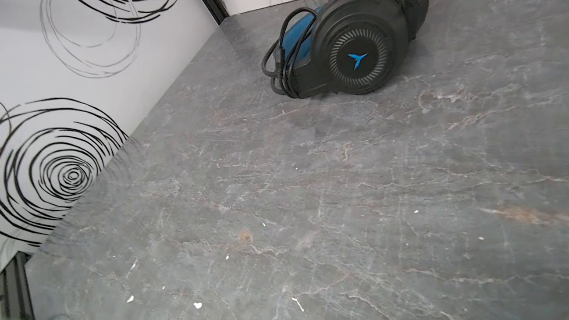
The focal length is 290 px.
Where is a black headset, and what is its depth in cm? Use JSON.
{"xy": [342, 51], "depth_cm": 30.1}
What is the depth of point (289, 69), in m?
0.34
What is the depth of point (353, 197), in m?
0.28
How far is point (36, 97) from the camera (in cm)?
60.6
